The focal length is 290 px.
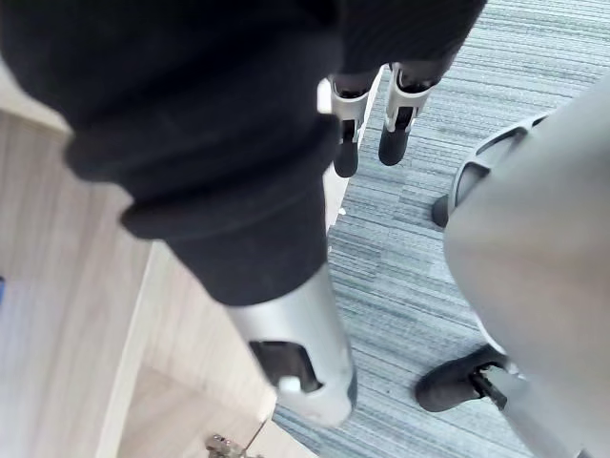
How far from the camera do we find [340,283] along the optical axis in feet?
1.92

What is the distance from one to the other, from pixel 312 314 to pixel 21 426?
0.24m

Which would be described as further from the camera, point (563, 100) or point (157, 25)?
point (563, 100)

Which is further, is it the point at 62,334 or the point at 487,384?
the point at 487,384

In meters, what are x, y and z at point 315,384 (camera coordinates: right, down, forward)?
(0.005, 0.039, 0.077)

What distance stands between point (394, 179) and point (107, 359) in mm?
530

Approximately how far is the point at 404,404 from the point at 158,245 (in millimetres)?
567

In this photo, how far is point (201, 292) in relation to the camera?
586 mm

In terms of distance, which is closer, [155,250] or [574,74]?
[155,250]

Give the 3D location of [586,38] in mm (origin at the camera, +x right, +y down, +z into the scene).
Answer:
(504, -351, 481)

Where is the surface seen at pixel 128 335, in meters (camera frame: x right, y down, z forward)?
(-0.097, 0.054, 0.165)

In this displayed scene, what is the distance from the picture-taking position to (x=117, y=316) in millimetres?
166

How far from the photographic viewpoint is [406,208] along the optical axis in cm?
55.4

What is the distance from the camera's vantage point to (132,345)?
171mm

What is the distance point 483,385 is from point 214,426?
46.2 centimetres

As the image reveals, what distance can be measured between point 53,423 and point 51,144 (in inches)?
6.94

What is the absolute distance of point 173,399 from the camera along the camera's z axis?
0.53 metres

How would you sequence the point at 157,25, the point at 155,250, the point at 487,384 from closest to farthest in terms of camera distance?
1. the point at 157,25
2. the point at 155,250
3. the point at 487,384

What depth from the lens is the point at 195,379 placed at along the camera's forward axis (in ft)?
1.90

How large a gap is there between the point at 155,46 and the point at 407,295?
0.58m

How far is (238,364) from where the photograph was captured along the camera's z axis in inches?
22.07

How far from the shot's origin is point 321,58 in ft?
0.16

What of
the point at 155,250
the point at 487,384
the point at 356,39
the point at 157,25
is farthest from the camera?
the point at 487,384
